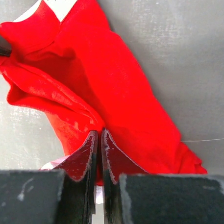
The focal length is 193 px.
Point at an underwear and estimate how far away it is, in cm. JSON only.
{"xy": [110, 87], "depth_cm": 14.9}
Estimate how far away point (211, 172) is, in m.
0.159
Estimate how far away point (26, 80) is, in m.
0.136
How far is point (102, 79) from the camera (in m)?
0.150
